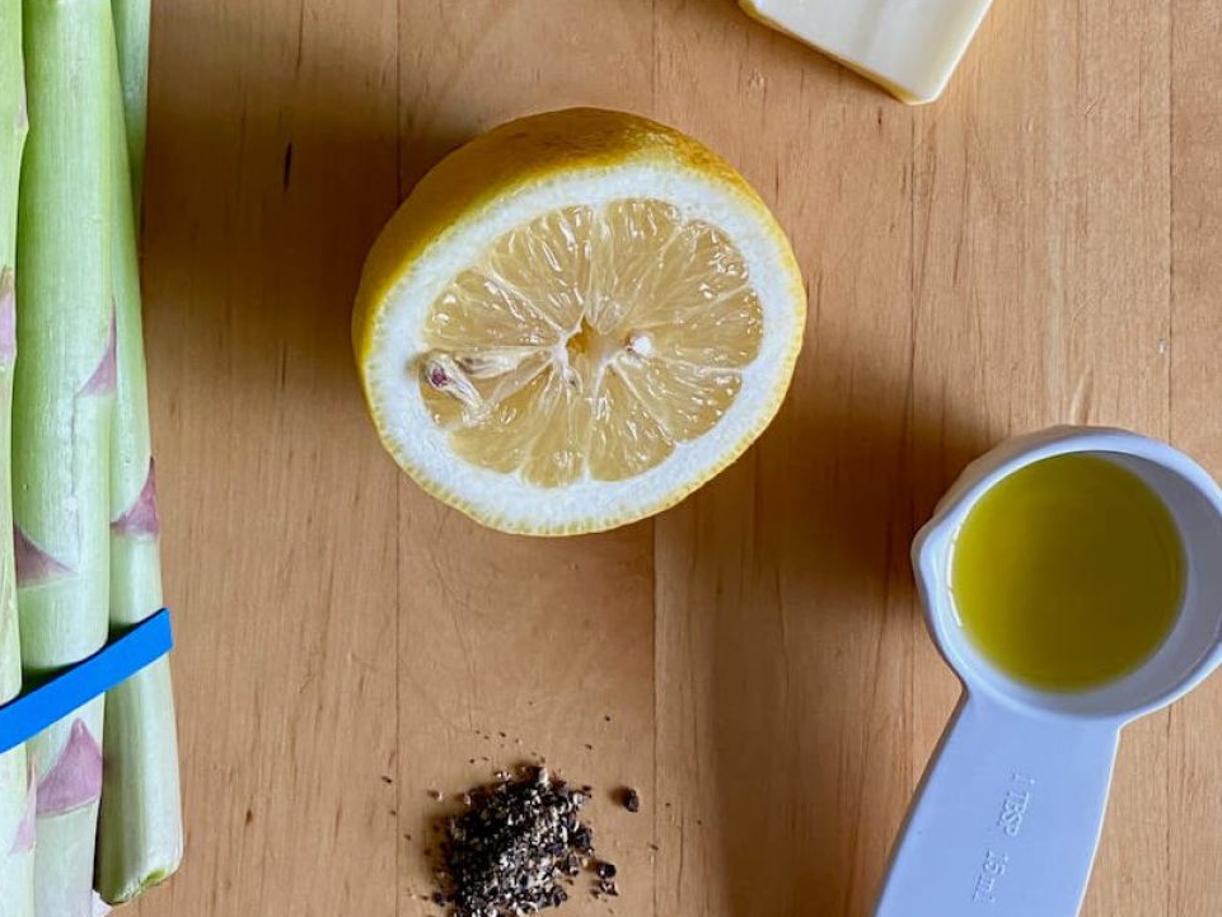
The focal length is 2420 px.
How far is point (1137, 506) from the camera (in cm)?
33.9
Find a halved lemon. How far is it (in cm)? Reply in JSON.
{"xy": [576, 321], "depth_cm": 32.0}
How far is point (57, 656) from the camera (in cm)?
30.9
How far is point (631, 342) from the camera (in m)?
0.319
